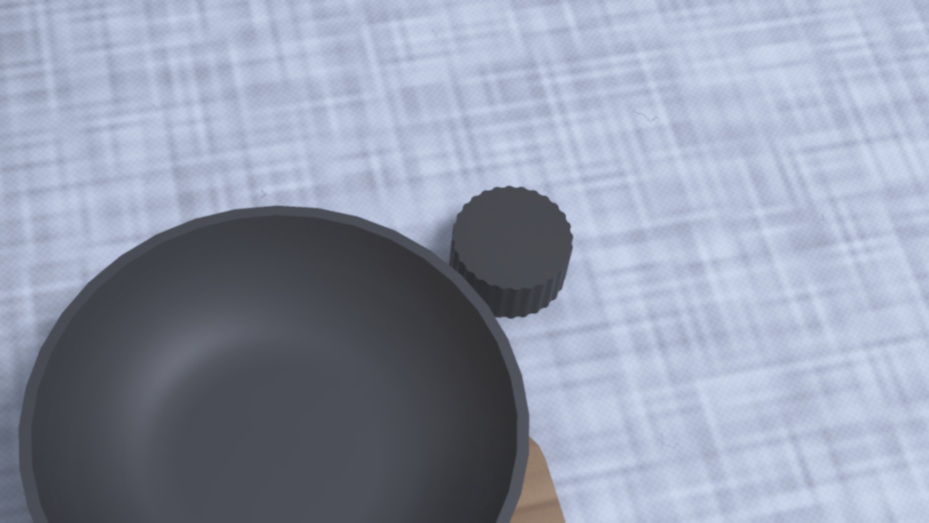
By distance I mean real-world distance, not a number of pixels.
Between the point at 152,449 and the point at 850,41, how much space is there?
249mm

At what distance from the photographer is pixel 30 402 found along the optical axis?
0.401 m

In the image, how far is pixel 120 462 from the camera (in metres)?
0.416

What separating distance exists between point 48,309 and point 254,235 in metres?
0.062

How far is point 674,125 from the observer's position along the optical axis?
0.492m

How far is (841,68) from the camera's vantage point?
1.665 feet

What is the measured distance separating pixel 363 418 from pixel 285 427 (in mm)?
20

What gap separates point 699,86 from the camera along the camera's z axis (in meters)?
0.500

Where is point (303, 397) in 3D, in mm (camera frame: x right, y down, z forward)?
(-42, 36, 432)

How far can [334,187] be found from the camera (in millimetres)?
473

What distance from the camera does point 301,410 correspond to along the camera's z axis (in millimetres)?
430

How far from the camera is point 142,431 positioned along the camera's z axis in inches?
16.63

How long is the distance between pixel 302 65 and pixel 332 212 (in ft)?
0.249

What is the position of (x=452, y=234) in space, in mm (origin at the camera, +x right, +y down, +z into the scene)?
(-3, -7, 453)

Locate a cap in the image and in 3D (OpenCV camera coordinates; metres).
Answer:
(512,249), at (0.013, -0.003, 0.447)

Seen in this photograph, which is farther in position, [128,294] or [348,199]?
[348,199]

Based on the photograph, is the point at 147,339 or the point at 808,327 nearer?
the point at 147,339

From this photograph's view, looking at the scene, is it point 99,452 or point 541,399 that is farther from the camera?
point 541,399
